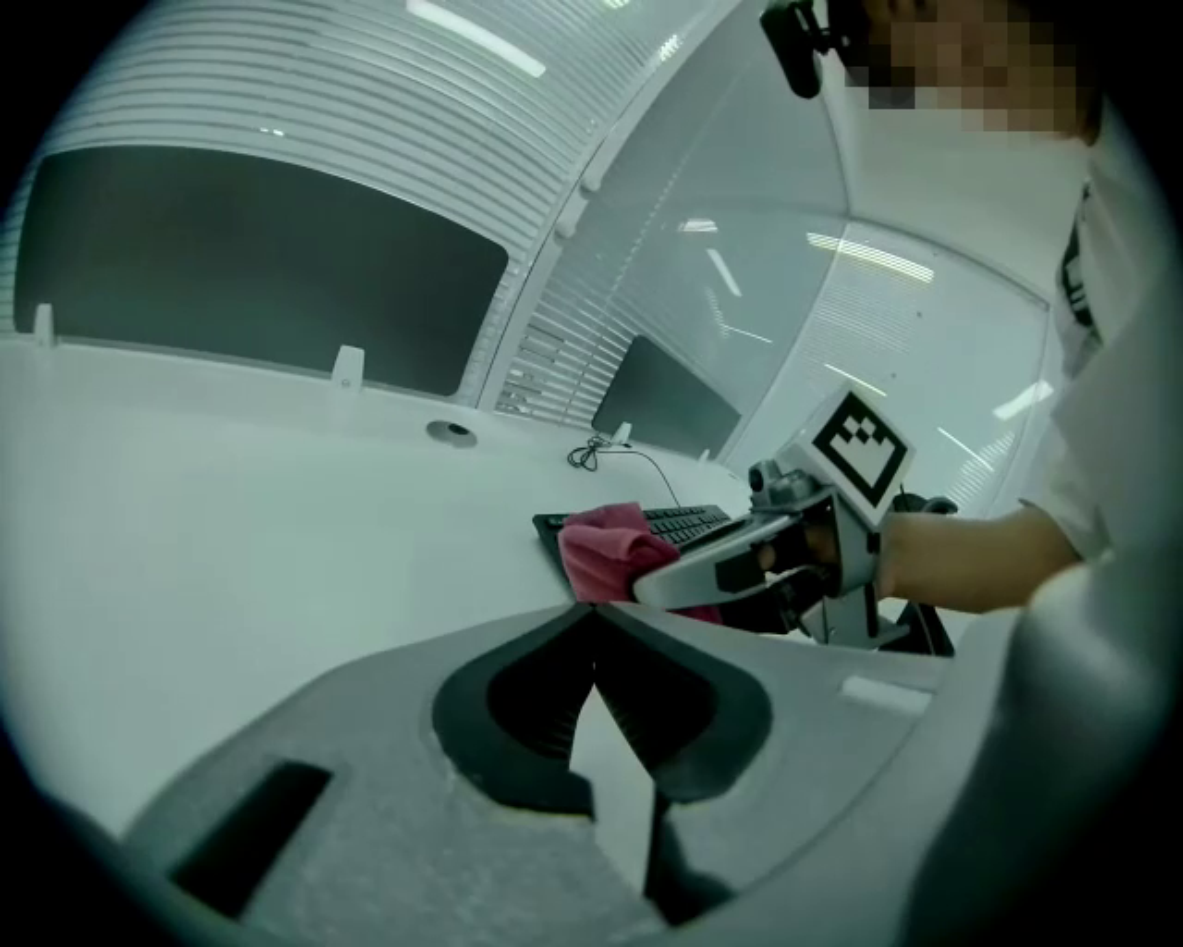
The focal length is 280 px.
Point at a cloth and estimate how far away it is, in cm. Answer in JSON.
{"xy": [610, 553], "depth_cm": 15.5}
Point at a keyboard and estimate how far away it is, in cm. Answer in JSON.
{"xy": [682, 528], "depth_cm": 37.2}
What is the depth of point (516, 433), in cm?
45.6
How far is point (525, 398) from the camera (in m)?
0.531
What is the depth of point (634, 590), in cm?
16.3
